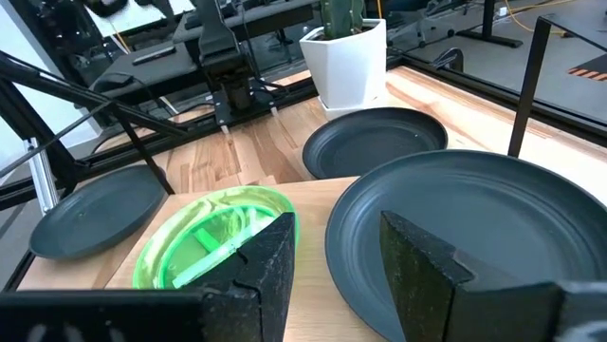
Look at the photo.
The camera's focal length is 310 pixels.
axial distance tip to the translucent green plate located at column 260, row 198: 207 mm
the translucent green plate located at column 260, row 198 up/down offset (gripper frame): Down 90 mm
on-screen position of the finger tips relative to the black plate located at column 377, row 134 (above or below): Below
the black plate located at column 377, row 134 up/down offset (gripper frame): Down 60 mm
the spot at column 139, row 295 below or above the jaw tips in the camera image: Below
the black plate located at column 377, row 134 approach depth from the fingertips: 374 mm
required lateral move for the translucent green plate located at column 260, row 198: Left
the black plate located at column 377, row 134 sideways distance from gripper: Right 96 mm
